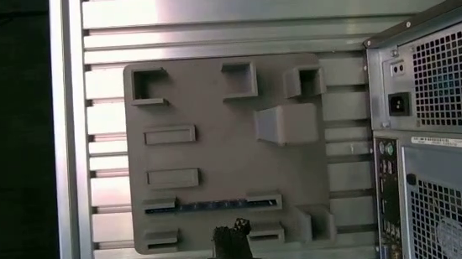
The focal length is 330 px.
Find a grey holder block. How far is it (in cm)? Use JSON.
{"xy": [285, 124], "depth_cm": 22.9}
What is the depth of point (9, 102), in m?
1.172
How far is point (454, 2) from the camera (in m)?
0.238
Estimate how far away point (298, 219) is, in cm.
35.2
